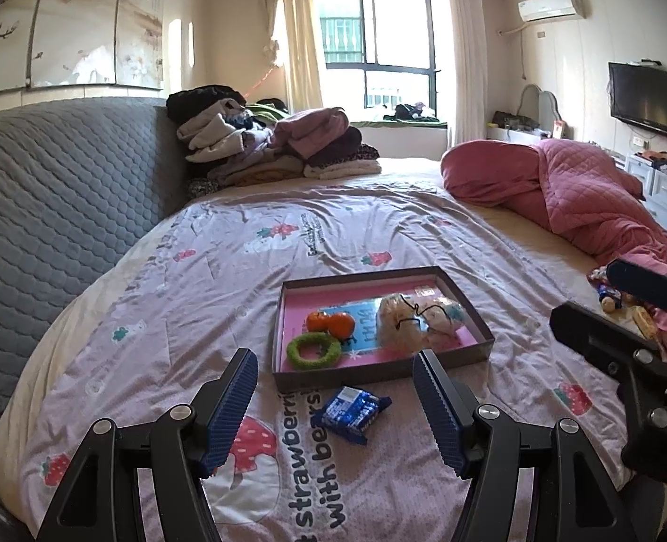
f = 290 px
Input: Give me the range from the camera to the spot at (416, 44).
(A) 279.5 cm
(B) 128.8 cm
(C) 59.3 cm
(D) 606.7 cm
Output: (A)
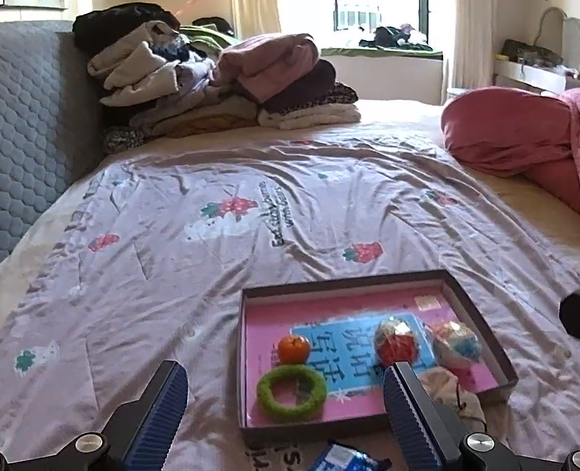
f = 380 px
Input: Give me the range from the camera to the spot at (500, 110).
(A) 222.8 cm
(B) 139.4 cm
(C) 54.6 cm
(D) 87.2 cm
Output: (D)
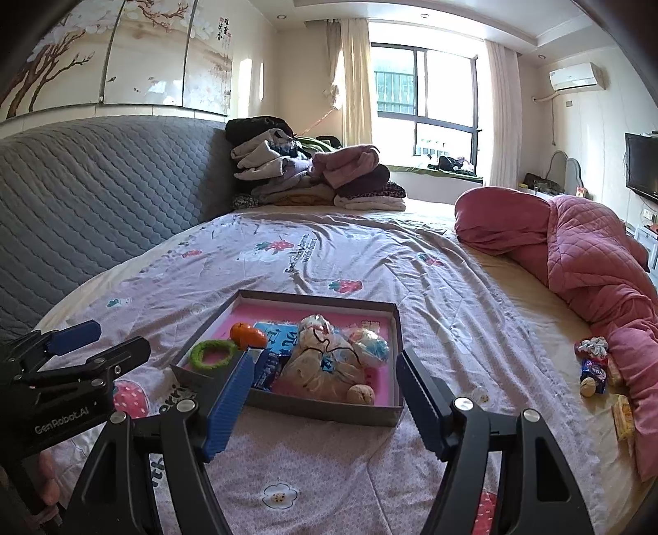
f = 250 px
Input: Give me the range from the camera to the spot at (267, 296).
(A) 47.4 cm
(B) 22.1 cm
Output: (A)
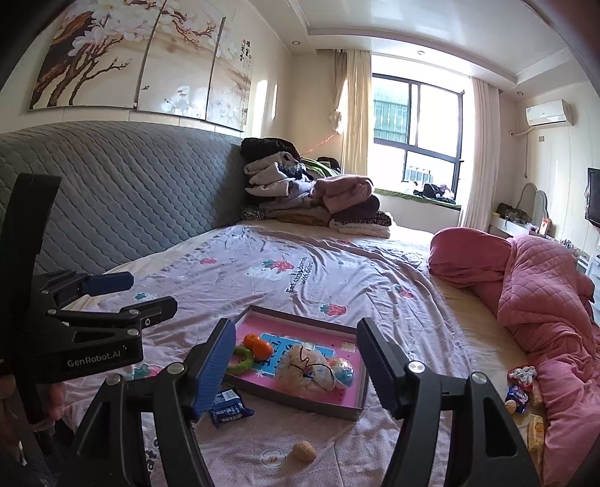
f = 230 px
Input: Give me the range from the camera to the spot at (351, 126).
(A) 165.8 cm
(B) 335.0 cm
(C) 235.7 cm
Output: (C)
